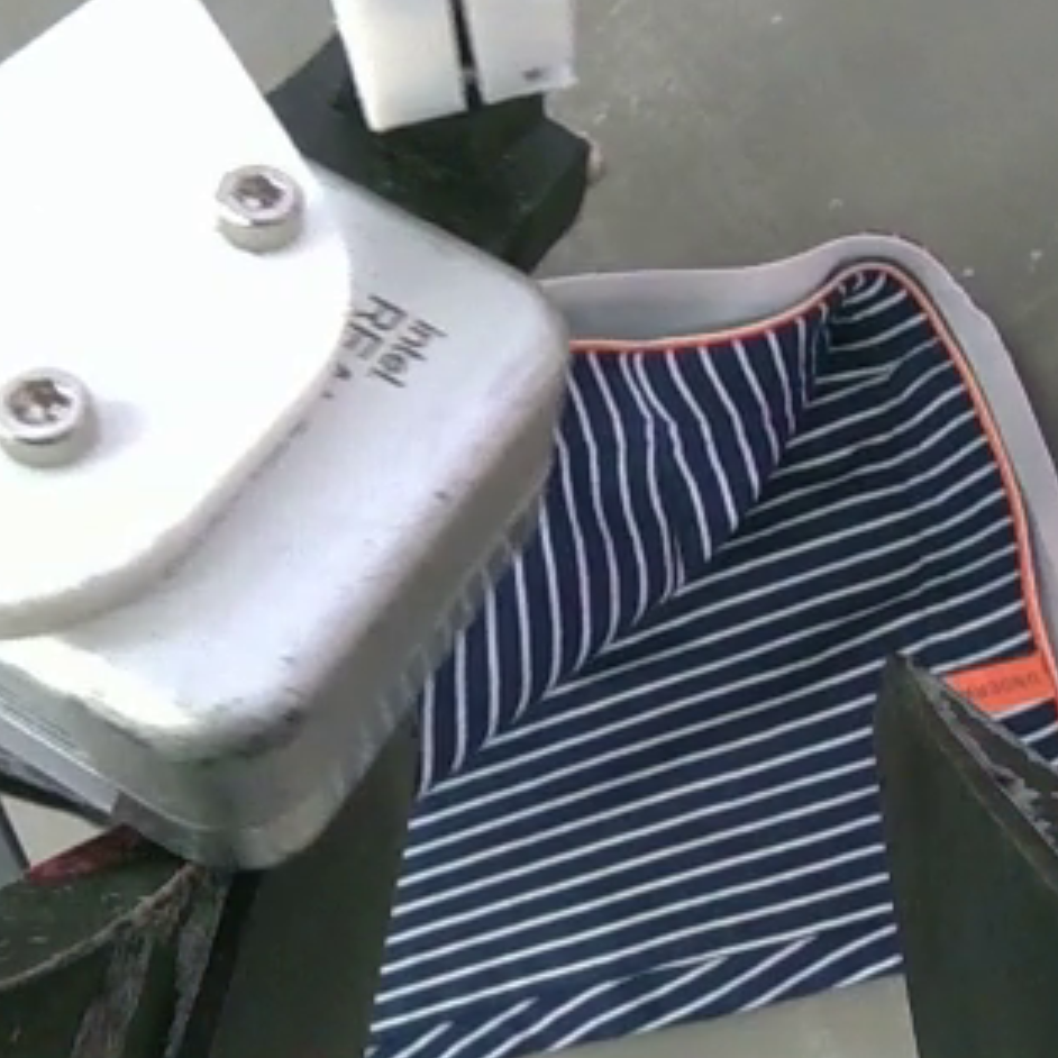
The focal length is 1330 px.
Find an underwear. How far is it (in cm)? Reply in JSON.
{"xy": [712, 614], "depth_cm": 30.6}
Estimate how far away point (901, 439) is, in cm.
29.3
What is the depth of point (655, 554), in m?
0.295
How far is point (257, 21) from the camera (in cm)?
35.6
